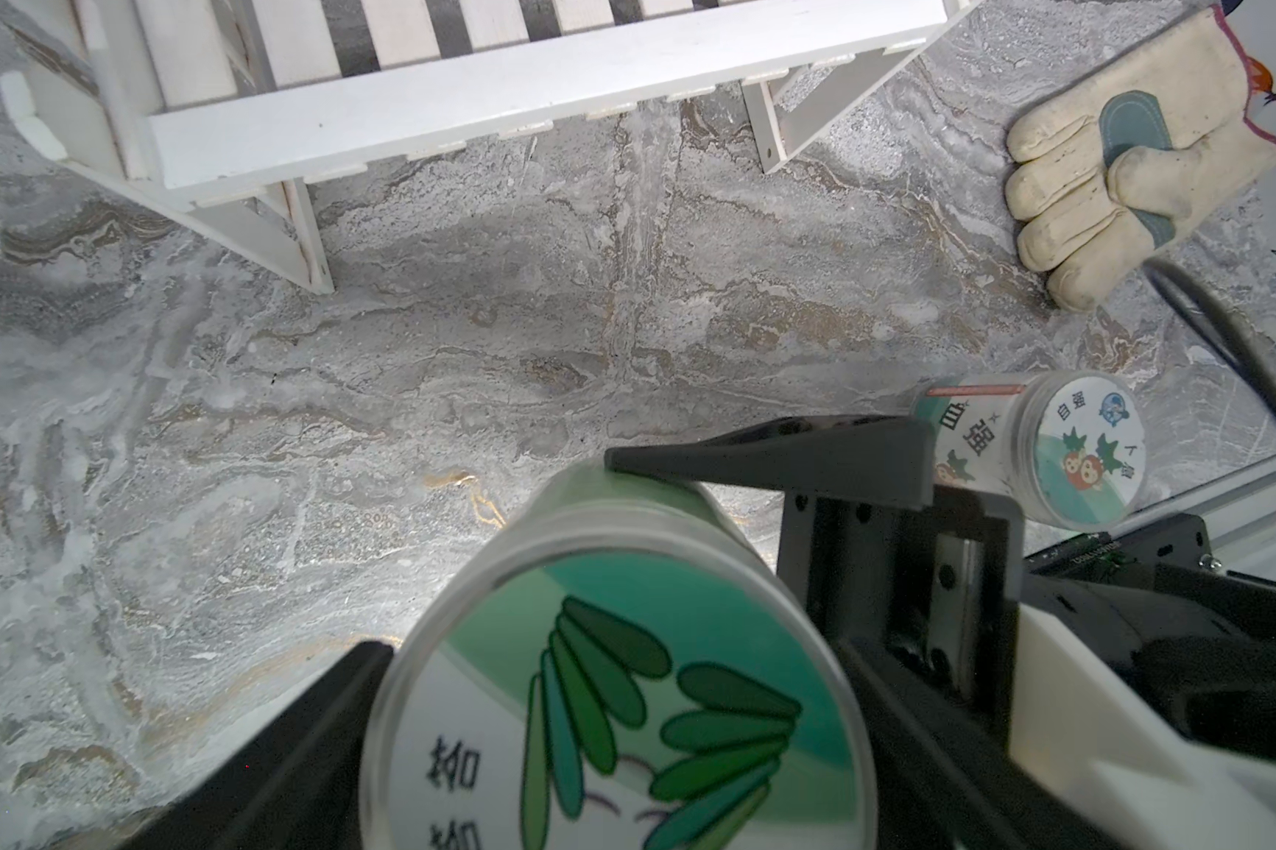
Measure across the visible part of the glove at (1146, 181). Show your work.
True size ≈ 13.6 cm
Opposite edges: (1085, 79), (1180, 238)
Size in pixels = √((1180 - 1085)² + (238 - 79)²) = 185 px
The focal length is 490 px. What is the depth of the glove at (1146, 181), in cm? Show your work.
Depth = focal length · true size / size in pixels = 490 · 13.6 / 185 = 36.0 cm
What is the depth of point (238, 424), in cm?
26.7
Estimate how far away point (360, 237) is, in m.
0.280
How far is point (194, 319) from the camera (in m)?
0.263
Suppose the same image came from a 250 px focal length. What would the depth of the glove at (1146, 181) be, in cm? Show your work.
Depth = focal length · true size / size in pixels = 250 · 13.6 / 185 = 18.4 cm
